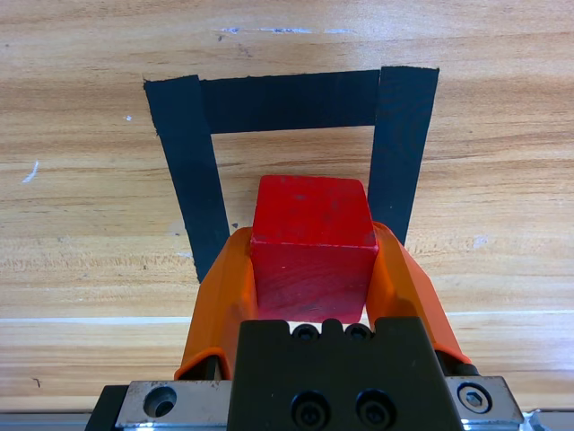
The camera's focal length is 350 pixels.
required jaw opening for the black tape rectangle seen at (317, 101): 19 millimetres
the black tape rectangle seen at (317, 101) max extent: 62 millimetres
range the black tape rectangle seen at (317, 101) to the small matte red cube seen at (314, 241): 51 millimetres
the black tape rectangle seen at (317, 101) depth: 126 millimetres
